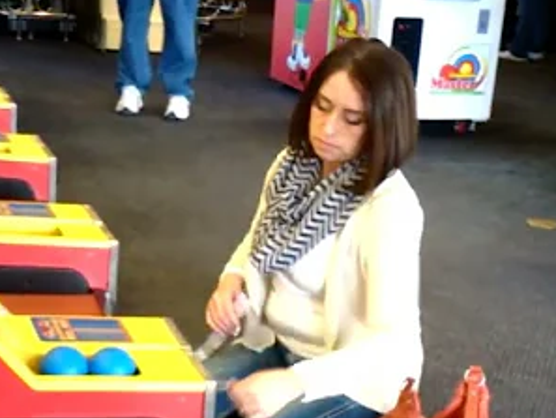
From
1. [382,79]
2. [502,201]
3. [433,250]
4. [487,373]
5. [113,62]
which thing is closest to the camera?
[382,79]

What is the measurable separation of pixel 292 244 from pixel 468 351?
111cm

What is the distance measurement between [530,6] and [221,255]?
219 inches

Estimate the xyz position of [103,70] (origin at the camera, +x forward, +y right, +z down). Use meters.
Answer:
(6.58, -1.04, -0.83)

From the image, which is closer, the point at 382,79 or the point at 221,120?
the point at 382,79

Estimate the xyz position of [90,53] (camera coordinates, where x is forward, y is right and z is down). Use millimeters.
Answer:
(7153, -1215, -1006)

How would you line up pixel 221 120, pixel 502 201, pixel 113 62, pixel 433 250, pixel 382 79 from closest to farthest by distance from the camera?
pixel 382 79, pixel 433 250, pixel 502 201, pixel 221 120, pixel 113 62

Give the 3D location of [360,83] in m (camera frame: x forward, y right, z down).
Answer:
(1.84, 0.14, -0.21)

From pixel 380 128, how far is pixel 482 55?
3807 millimetres

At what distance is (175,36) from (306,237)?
3.39m

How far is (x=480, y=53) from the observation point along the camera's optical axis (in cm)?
552

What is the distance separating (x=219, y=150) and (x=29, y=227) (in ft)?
11.0

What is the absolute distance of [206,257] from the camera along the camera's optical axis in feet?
11.5

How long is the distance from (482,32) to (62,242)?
431 centimetres

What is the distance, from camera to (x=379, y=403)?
2086 mm

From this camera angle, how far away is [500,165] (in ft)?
16.9

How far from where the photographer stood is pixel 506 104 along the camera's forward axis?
674cm

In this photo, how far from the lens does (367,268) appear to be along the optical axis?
1931 millimetres

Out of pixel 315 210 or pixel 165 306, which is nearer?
pixel 315 210

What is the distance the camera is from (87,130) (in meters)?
5.02

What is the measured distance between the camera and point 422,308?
10.7 ft

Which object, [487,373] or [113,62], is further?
[113,62]

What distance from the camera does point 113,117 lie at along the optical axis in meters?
5.35
